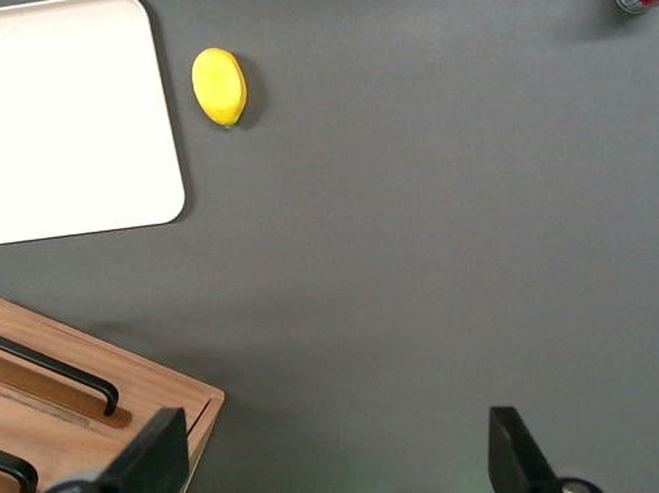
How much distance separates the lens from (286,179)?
626 millimetres

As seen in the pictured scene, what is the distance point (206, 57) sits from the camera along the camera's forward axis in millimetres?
566

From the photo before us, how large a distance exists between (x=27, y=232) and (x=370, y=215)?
1.413ft

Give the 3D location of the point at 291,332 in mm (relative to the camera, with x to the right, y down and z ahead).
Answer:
(-48, 111, 673)

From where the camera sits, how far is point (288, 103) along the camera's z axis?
1.982ft

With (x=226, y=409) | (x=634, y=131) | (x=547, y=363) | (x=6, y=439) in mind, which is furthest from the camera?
(x=226, y=409)

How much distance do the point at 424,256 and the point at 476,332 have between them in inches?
4.84

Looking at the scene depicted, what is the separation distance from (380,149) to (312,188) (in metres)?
0.09

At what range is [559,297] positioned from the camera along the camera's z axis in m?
0.63

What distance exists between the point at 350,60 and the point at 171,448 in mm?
529

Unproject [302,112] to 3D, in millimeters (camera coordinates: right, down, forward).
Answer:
(-31, -158, 606)

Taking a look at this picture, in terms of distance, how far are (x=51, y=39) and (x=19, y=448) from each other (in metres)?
0.44

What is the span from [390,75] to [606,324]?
0.42 meters

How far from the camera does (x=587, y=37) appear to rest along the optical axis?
1.834 ft

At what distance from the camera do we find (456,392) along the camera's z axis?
675 millimetres

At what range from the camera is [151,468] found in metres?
0.12

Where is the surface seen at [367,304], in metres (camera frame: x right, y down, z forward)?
(0.049, 0.074, 0.656)

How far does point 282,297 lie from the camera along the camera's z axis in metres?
0.66

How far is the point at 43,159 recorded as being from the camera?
2.107 ft

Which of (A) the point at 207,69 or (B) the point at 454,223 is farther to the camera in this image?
(B) the point at 454,223

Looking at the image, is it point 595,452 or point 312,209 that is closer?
point 312,209

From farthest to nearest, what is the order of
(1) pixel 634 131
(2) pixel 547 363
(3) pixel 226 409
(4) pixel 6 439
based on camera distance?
(3) pixel 226 409 > (2) pixel 547 363 > (1) pixel 634 131 > (4) pixel 6 439
